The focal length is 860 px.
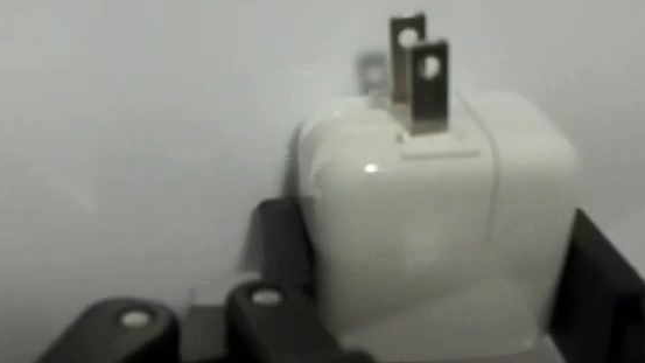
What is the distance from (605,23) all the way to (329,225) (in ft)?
0.268

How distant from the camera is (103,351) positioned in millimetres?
109

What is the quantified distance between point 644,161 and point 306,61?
0.273 feet

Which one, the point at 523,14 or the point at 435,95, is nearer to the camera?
the point at 435,95

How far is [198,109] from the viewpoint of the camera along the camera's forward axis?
0.548 ft

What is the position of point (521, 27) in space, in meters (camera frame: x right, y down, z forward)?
(0.041, -0.032, 0.179)

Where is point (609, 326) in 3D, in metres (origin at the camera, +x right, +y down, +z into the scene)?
(0.045, 0.023, 0.138)

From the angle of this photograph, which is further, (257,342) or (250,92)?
(250,92)

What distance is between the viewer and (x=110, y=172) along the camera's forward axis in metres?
0.167

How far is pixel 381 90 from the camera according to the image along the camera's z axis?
174 mm

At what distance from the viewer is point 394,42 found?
153 mm

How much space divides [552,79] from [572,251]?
0.152 ft

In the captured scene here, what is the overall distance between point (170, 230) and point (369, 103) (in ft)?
0.158

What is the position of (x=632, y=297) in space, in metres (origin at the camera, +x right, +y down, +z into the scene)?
(0.048, 0.018, 0.135)

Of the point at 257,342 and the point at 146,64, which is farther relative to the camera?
the point at 146,64

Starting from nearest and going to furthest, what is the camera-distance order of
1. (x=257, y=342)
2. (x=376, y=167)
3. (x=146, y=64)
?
(x=257, y=342), (x=376, y=167), (x=146, y=64)

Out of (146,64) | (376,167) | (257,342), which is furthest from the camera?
(146,64)

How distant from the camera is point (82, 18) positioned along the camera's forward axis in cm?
15.6

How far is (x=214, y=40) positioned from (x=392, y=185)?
0.158 ft

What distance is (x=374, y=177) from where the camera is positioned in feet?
0.460

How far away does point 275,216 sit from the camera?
157 mm

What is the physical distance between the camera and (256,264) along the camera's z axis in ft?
0.594

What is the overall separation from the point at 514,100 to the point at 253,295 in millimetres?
65
